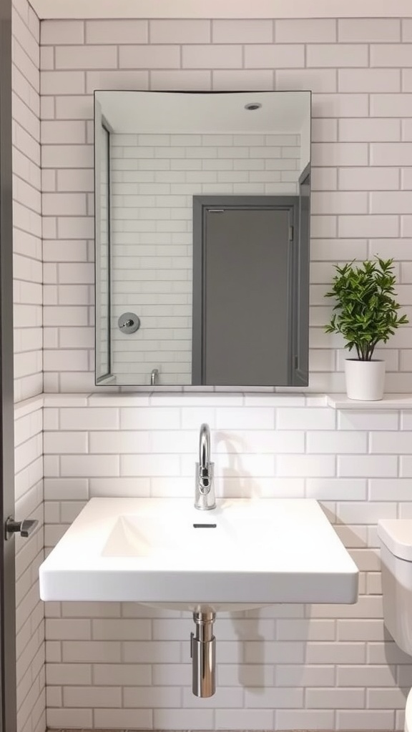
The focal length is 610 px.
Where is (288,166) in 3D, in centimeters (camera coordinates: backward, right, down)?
(-177, 24, -58)

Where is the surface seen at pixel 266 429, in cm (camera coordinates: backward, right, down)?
(-180, 18, 19)

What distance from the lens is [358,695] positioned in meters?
1.84

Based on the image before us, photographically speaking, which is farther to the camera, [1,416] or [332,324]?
[332,324]

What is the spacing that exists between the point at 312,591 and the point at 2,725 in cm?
75

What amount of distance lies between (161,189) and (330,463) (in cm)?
95

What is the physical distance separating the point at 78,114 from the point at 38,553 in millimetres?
1312

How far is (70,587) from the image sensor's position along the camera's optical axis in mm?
1318

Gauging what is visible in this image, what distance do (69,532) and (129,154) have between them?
1.08 meters

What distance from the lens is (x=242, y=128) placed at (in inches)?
69.7

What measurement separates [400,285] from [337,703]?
128cm

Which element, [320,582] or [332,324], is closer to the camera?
[320,582]

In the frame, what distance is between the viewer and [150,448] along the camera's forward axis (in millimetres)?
1815

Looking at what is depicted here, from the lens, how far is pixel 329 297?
6.00ft

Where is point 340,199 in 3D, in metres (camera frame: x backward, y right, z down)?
(-1.81, 0.40, -0.50)

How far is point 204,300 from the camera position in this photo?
1.80 metres

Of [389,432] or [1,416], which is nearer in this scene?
[1,416]

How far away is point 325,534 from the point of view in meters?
1.54

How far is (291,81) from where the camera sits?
1.79 meters

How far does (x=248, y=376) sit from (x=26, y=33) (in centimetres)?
114

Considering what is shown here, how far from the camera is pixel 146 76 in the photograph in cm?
179
